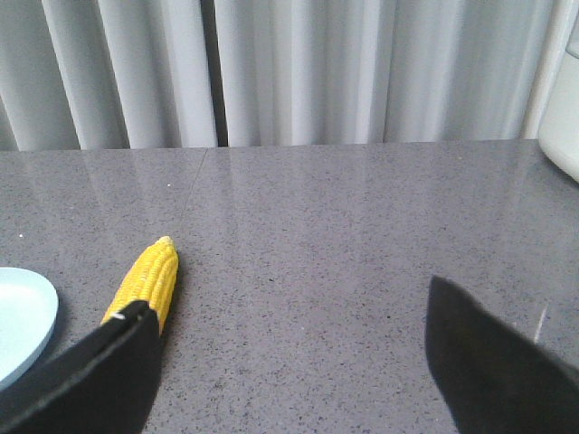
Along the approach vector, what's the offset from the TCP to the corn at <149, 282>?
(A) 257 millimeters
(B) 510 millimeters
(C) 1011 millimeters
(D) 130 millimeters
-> (A)
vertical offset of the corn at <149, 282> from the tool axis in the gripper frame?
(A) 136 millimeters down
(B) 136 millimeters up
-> (A)
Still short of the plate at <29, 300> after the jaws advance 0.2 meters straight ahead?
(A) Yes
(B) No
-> (A)
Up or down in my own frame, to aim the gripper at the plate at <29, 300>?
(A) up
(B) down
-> (B)
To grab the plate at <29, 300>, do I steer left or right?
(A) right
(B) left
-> (B)
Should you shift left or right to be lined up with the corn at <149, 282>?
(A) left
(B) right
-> (A)
